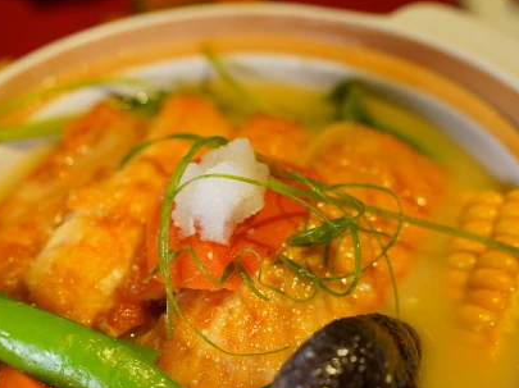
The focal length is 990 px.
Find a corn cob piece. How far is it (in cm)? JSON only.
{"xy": [494, 268], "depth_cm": 24.1}
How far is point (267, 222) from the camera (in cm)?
23.7
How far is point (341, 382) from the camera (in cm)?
19.3
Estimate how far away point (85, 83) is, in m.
0.290
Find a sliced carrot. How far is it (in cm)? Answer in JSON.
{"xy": [223, 255], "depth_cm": 22.7}
